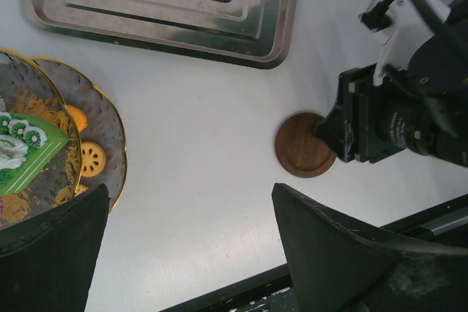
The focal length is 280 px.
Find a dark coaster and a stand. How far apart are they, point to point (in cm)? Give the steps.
Dark coaster: at (303, 144), depth: about 38.4 cm
Stand: at (112, 142), depth: about 36.3 cm
Gap in the image plane: about 25.8 cm
Depth gap = 38.4 - 36.3 = 2.1 cm
Total distance = sqrt(gap in the image plane^2 + depth gap^2) = sqrt(25.8^2 + 2.1^2) = 25.9 cm
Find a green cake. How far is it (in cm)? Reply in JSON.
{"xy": [21, 153], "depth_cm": 21.9}
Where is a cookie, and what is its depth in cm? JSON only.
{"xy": [92, 158], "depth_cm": 35.9}
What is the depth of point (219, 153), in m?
0.38
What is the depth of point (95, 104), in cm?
35.6
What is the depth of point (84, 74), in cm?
36.6
